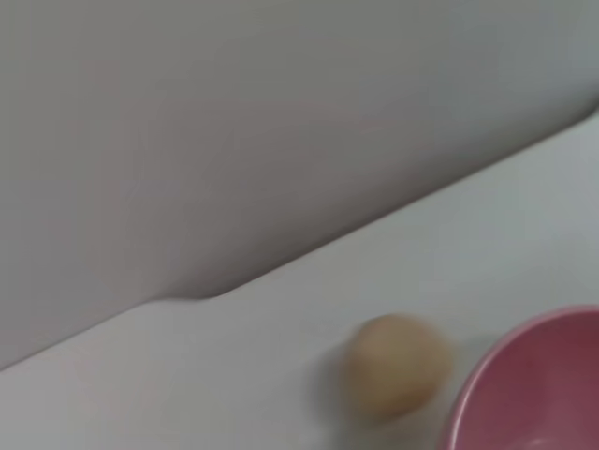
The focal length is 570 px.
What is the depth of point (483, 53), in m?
0.383
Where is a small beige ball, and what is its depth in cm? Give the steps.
Position in the image: (393, 364)
Edge pixels: (354, 332), (429, 401)
Size in pixels = sqrt((429 - 354)**2 + (401 - 332)**2) = 102 px
Actual size ~ 5.7 cm
Depth = focal length * actual size / size in pixels = 570 * 5.7 / 102 = 31.9 cm
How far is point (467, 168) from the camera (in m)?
0.465
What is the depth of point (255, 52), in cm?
30.7
